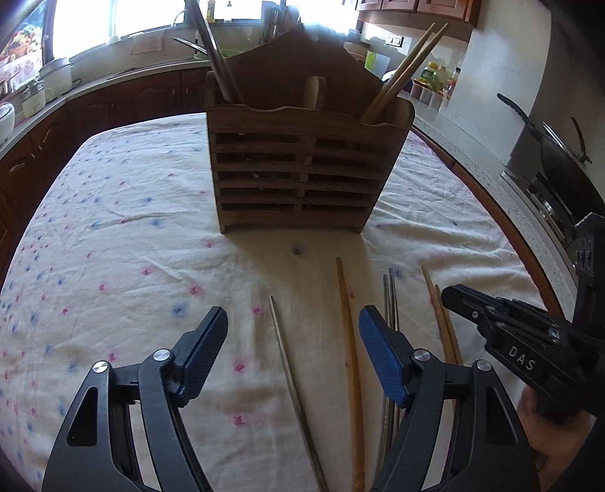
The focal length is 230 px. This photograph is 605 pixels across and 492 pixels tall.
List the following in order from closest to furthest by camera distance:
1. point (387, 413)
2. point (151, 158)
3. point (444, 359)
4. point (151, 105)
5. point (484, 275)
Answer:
point (387, 413) < point (444, 359) < point (484, 275) < point (151, 158) < point (151, 105)

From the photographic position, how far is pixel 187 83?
839 mm

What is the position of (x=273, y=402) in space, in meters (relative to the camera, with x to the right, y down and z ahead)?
(-0.011, 0.096, 0.123)

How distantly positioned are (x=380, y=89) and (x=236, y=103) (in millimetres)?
132

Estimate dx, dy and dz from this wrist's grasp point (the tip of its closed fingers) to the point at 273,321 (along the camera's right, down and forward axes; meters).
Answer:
(-0.012, 0.017, 0.029)

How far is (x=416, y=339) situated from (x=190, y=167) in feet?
1.01

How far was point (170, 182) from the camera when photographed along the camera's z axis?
241 mm

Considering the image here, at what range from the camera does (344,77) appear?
157 millimetres

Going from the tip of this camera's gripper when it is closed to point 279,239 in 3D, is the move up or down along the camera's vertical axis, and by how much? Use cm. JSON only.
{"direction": "up", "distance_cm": 4.3}

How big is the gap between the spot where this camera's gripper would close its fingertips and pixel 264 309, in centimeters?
4.0

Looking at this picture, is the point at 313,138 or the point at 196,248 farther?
the point at 196,248

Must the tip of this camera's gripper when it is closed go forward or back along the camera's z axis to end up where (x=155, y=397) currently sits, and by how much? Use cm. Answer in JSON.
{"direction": "back", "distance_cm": 8.0}

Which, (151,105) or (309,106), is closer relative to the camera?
(309,106)

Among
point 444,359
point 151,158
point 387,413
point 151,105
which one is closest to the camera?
point 387,413

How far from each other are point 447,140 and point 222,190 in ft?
1.71

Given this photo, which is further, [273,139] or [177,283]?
[177,283]

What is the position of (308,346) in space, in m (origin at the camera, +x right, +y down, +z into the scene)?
(0.012, 0.067, 0.151)

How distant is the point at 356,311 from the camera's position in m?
0.17

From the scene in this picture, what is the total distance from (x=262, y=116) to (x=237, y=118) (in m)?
0.02

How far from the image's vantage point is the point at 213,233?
20.3 cm

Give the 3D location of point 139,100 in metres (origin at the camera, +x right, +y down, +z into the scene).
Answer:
(-0.758, -0.739, 0.809)

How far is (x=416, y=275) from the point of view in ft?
0.68

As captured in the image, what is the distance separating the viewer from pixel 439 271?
213 millimetres

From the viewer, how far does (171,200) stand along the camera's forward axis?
0.726 feet

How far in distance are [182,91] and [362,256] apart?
3.857ft

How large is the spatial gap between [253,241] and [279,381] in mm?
118

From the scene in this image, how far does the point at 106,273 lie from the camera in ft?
0.51
